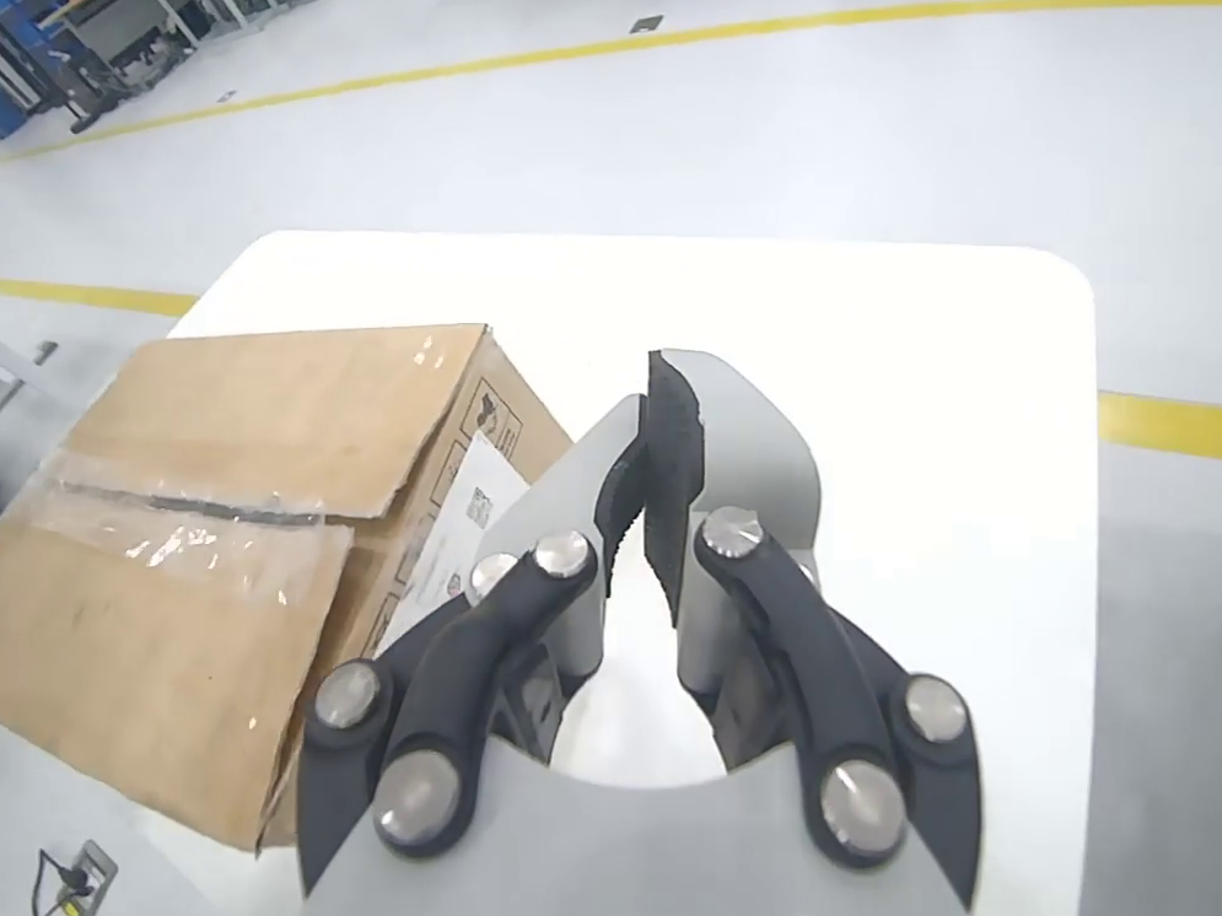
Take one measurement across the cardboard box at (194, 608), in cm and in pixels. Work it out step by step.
True size ≈ 24.5 cm
Opposite edges: (81, 771), (390, 329)
Size in the image = sqrt((390 - 81)^2 + (771 - 329)^2) = 539 px
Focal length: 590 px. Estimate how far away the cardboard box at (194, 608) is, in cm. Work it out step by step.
Depth = focal length * true size / size in the image = 590 * 24.5 / 539 = 26.8 cm
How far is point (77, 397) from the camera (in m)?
1.888
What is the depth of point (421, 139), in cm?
228.2
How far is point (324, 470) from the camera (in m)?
0.283
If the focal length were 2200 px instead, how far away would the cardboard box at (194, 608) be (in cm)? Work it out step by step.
Depth = focal length * true size / size in the image = 2200 * 24.5 / 539 = 100.0 cm
